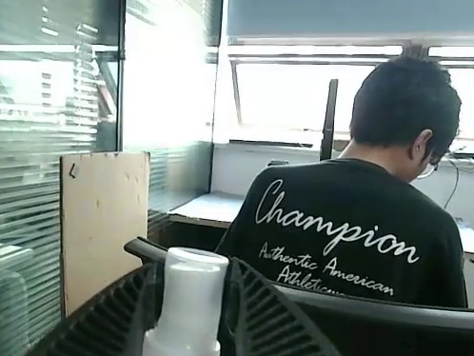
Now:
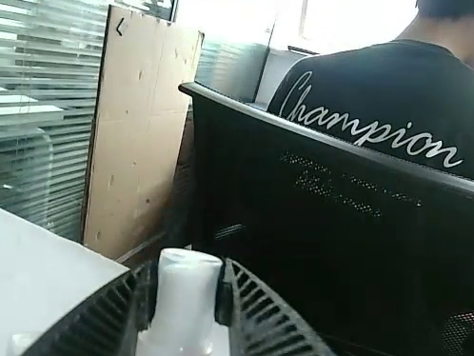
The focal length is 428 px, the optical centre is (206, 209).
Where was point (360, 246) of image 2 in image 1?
hidden
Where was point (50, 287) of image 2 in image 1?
out of view
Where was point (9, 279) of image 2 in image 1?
out of view
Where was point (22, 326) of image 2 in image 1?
out of view
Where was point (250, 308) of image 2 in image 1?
on the gripper
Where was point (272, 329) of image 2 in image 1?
on the gripper
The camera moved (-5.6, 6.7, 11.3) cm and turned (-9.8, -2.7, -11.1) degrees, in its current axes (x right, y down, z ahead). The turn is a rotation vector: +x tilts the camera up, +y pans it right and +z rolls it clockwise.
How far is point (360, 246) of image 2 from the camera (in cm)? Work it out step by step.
In image 1: hidden, so can't triangulate
Estimated depth ≈ 49.0 cm
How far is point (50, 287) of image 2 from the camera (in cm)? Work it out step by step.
In image 1: out of view, so can't triangulate
Estimated depth ≈ 39.1 cm
